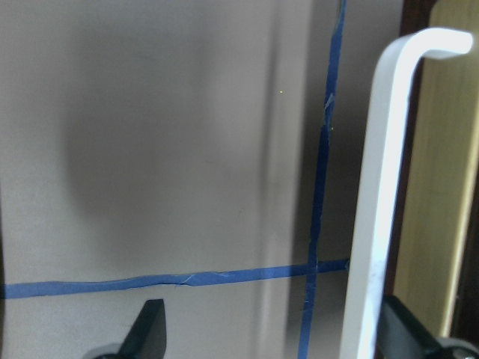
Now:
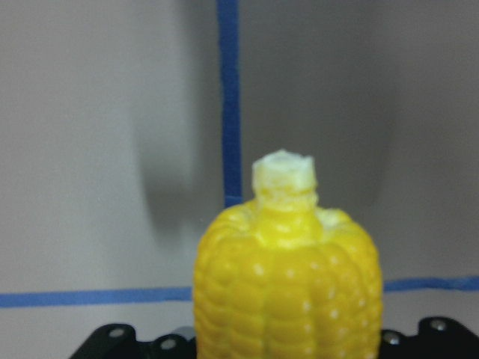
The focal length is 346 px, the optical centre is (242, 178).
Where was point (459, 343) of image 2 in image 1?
on the gripper
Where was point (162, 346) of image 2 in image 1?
on the gripper
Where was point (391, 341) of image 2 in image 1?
on the gripper
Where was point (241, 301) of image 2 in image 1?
out of view
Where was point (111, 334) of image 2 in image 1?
on the gripper
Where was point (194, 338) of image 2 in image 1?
on the gripper
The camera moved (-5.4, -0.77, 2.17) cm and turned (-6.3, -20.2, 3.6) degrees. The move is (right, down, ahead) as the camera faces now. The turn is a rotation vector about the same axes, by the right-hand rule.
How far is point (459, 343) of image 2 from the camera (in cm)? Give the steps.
In image 1: it moves with the camera, so can't triangulate
Depth ≈ 10.2 cm
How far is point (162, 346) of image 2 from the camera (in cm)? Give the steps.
In image 1: it moves with the camera, so can't triangulate
Depth ≈ 10.8 cm
